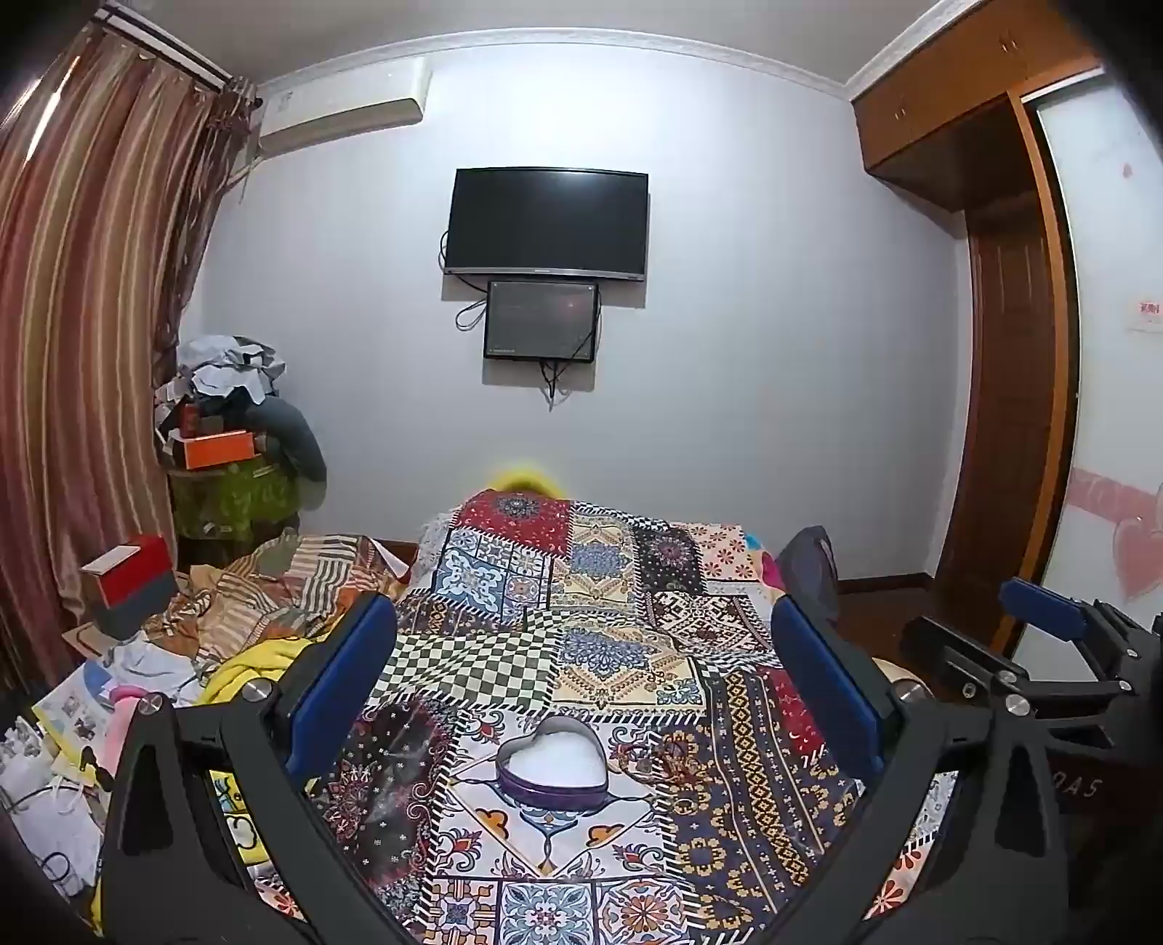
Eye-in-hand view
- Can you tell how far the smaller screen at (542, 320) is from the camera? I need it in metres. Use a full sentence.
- The range from the camera to the smaller screen at (542, 320) is 1.520 m.
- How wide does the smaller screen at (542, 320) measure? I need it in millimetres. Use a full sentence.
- The width across the smaller screen at (542, 320) works out to 394 mm.
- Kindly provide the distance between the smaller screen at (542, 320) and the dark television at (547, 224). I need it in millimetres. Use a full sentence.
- From the smaller screen at (542, 320) to the dark television at (547, 224) it is 371 mm.
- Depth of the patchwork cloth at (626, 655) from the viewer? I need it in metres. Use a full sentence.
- The distance between the lens and the patchwork cloth at (626, 655) is 0.517 m.
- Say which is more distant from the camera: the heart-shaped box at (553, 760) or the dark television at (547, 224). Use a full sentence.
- Out of the heart-shaped box at (553, 760) and the dark television at (547, 224), the one further from the camera is the dark television.
